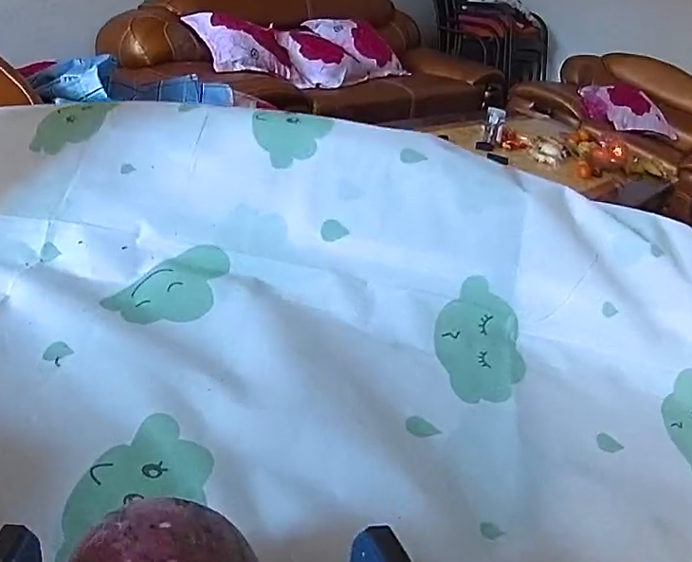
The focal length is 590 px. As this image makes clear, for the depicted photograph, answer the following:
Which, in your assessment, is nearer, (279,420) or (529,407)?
(279,420)

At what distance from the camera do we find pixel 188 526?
0.11 metres

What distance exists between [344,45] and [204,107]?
259.6 cm

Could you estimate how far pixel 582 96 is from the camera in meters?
3.04

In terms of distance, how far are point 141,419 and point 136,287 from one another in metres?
0.09

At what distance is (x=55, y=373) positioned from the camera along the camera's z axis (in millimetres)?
206

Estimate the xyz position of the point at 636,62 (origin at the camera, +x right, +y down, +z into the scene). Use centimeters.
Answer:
(189.8, -141.6, 317.9)

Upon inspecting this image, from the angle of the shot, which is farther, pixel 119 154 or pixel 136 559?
pixel 119 154

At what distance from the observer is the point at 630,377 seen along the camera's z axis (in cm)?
25.8

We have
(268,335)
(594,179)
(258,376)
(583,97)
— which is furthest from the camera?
(583,97)

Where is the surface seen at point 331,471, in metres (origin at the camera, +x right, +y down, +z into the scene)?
(-0.004, 0.062, 0.185)

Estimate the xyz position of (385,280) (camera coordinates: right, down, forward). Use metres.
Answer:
(0.019, -0.001, 0.281)

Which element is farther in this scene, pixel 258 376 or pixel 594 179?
pixel 594 179

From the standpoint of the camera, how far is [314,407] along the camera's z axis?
0.21m

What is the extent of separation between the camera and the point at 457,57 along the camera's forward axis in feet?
11.05

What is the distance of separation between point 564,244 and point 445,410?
4.51 inches

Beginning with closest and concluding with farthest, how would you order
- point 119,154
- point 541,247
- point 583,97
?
1. point 541,247
2. point 119,154
3. point 583,97

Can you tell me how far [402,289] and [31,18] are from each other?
249.2cm

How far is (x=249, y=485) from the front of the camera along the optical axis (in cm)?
17.4

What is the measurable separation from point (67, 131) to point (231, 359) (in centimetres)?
19.1

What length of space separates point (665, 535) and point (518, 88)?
3.38m

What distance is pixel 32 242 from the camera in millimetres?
280

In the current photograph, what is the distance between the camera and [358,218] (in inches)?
11.41
